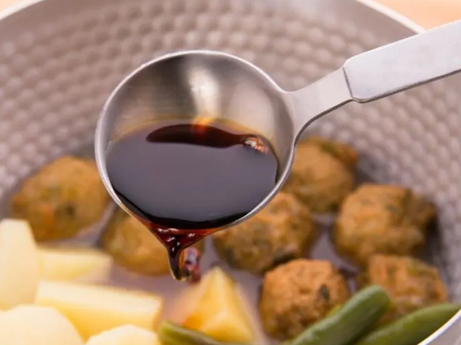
- From this photo, how wide is the dark soy sauce? Give it in mm.
- 37 mm
- At what distance from the camera does the meatball at pixel <381, 222> appear? Give it in mm.
- 325 mm
- Where along the depth axis is the dark soy sauce, counting from the camera? Give it in mm.
- 282 mm
